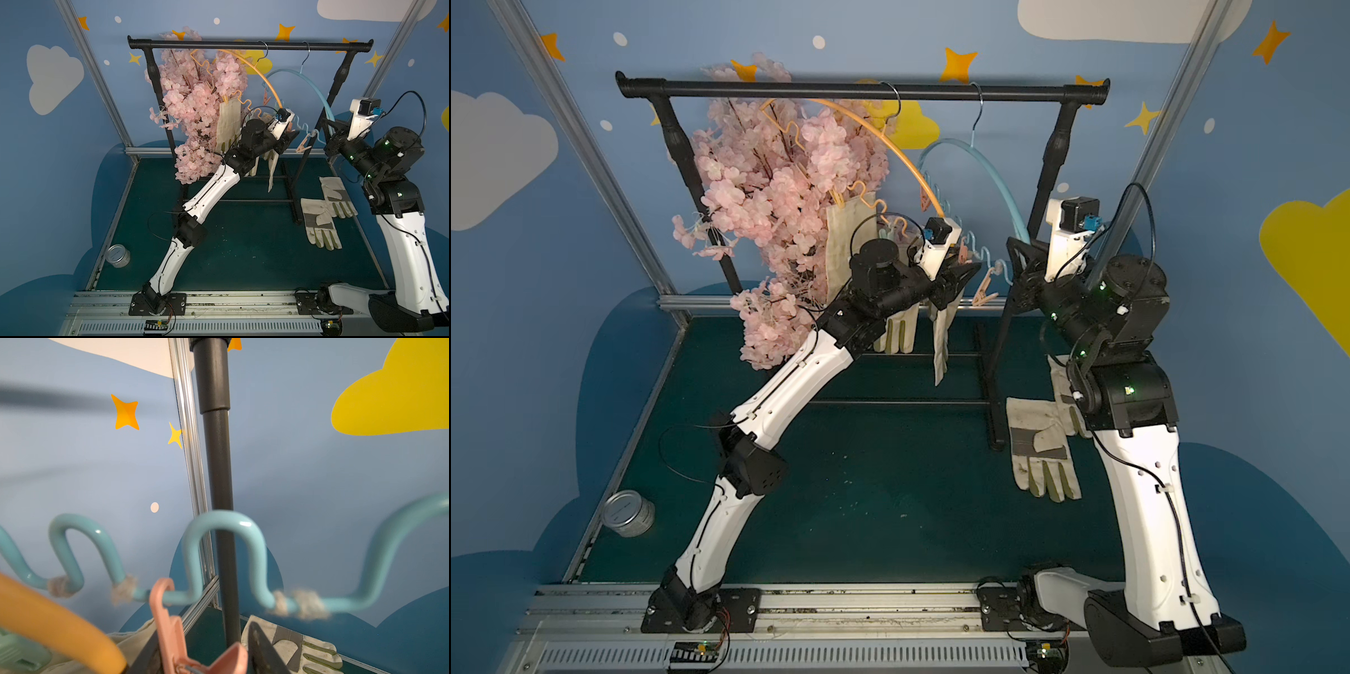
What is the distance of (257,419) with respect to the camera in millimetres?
441

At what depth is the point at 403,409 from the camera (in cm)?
33.6

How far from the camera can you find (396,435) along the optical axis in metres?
0.348

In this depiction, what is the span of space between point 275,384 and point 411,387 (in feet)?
0.672

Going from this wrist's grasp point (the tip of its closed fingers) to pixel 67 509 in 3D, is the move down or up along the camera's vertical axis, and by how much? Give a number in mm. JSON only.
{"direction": "up", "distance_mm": 52}

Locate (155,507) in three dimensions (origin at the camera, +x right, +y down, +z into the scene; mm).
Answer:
(-164, 5, 435)

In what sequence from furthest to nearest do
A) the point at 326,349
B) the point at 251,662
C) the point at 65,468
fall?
the point at 326,349
the point at 65,468
the point at 251,662

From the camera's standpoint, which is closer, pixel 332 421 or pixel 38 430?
pixel 38 430

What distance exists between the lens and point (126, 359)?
0.350 m

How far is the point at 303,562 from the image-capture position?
19.58 inches

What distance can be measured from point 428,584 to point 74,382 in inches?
27.94

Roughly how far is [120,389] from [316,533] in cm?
49.1

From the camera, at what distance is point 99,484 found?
314 millimetres

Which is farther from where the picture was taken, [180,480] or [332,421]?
[180,480]

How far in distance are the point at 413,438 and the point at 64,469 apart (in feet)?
1.794

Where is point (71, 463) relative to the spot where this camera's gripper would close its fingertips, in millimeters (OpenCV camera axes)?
(-227, -119, 182)

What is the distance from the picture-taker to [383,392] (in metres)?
0.341

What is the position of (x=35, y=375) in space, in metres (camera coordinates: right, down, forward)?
(-0.245, -0.159, 0.234)

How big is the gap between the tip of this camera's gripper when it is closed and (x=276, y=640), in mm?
554

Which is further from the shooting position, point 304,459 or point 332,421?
point 304,459

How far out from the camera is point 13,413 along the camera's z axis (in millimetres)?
214

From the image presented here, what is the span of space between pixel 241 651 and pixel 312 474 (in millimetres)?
407

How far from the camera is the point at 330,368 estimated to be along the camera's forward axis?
362 mm

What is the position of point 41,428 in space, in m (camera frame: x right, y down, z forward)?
(-0.248, -0.098, 0.240)

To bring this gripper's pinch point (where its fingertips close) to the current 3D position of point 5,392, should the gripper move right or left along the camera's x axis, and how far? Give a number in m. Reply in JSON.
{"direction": "left", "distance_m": 0.251}

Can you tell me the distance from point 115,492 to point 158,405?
211 mm

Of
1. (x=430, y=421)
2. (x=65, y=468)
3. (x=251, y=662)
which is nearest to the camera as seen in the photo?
(x=251, y=662)
